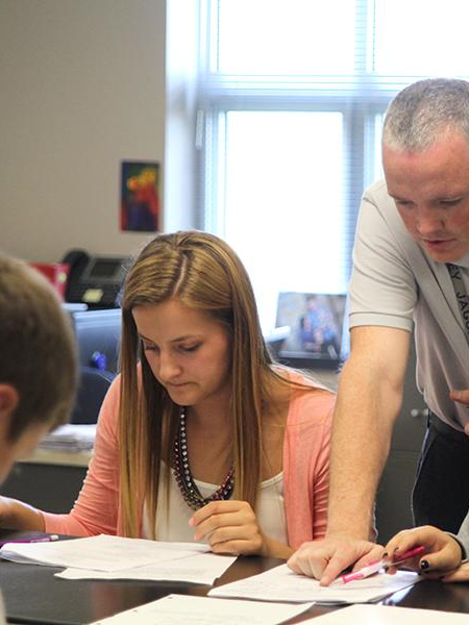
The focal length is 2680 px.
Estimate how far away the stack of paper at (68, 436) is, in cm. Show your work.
Edge pixels: (42, 440), (94, 440)
True size ≈ 9.3 cm
Size in the image = 94 - 42 = 52 px
Depth = focal length * true size / size in the image = 2680 * 9.3 / 52 = 479.3 cm
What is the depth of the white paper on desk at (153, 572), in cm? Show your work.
Edge pixels: (61, 570), (228, 569)
True size ≈ 21.1 cm
Size in the image = sqrt((228 - 61)^2 + (570 - 569)^2) = 167 px
Depth = focal length * true size / size in the image = 2680 * 21.1 / 167 = 338.6 cm
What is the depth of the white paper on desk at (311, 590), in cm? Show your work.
Edge pixels: (209, 595), (419, 578)
True size ≈ 26.0 cm
Size in the image = sqrt((419 - 209)^2 + (595 - 578)^2) = 211 px
Depth = focal length * true size / size in the image = 2680 * 26.0 / 211 = 330.2 cm
